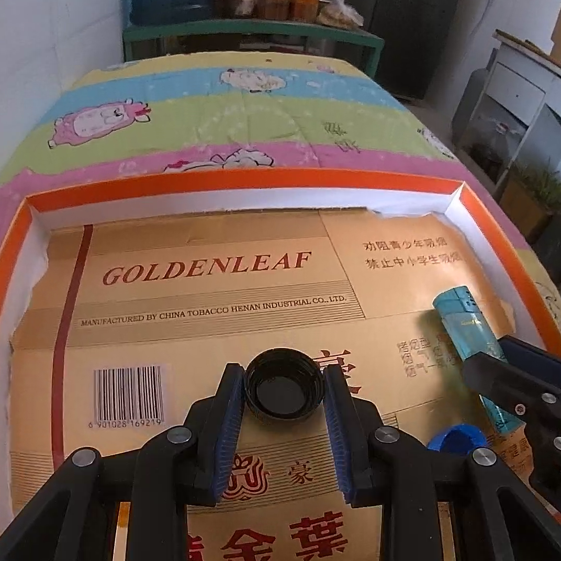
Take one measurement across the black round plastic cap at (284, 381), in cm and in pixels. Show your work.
Actual size ≈ 2.9 cm
Endpoints: (284, 348), (284, 421)
Apparent size = 421 - 348 = 73 px
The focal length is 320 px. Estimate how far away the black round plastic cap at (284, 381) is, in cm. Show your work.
Distance = focal length * actual size / apparent size = 320 * 2.9 / 73 = 12.7 cm
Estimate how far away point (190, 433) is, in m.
0.07
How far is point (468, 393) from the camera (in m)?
0.14
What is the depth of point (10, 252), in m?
0.13
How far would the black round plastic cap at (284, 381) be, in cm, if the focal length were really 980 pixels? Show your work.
Distance = focal length * actual size / apparent size = 980 * 2.9 / 73 = 38.9 cm
